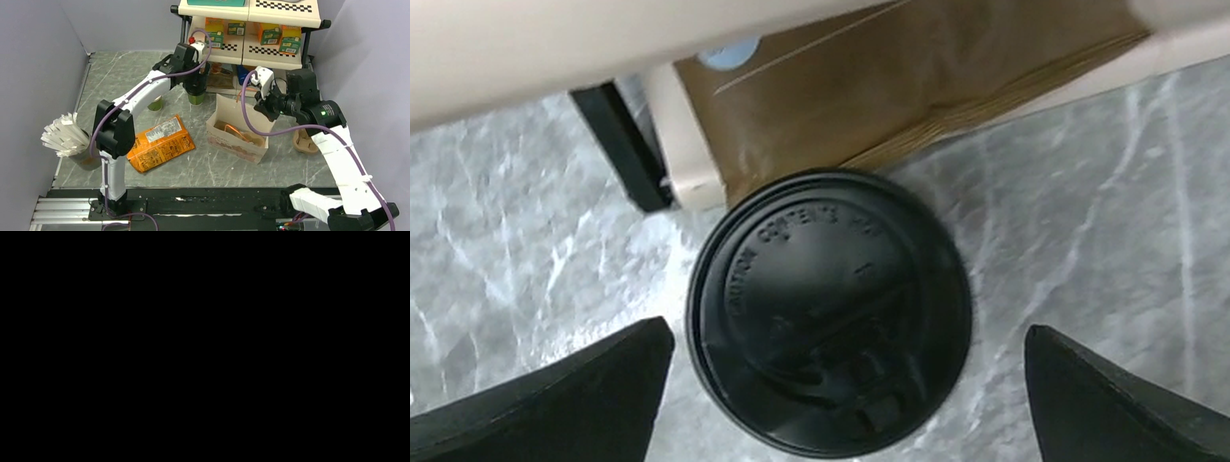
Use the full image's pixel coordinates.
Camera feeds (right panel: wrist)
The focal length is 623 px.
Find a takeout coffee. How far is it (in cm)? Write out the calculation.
Pixel: (825, 291)
Endpoints: (784, 178), (874, 451)
Span in the image = √((874 − 784)² + (451 − 178)²) = 287 px
True span ≈ 8.6 cm
Distance from the camera = focal length × true span ÷ span in the image = 623 × 8.6 ÷ 287 = 18.7 cm
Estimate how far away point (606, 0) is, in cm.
7.5
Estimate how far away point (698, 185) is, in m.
0.267
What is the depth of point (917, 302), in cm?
18.6
